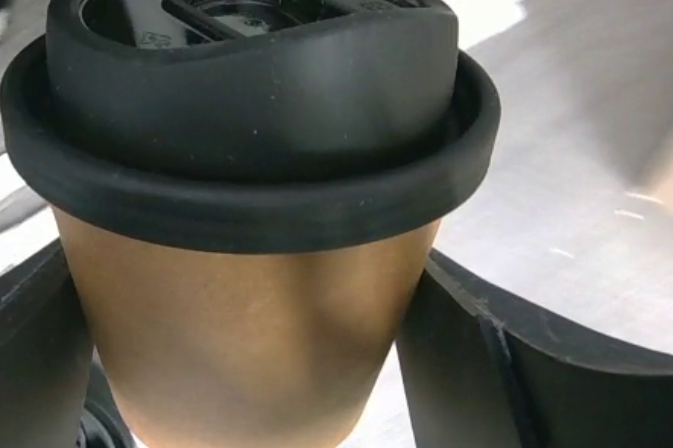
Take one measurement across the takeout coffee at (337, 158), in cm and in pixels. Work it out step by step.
Real size ≈ 7.7 cm
Edge pixels: (73, 275), (495, 90)
Size in the image = √((495 − 73)² + (275 − 90)²) = 461 px
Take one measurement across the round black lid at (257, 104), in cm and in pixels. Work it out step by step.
Real size ≈ 7.8 cm
Edge pixels: (1, 95), (498, 113)
Size in the image = √((498 − 1)² + (113 − 95)²) = 497 px
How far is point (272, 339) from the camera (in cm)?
9.3
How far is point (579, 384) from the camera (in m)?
0.06
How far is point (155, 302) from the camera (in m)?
0.09
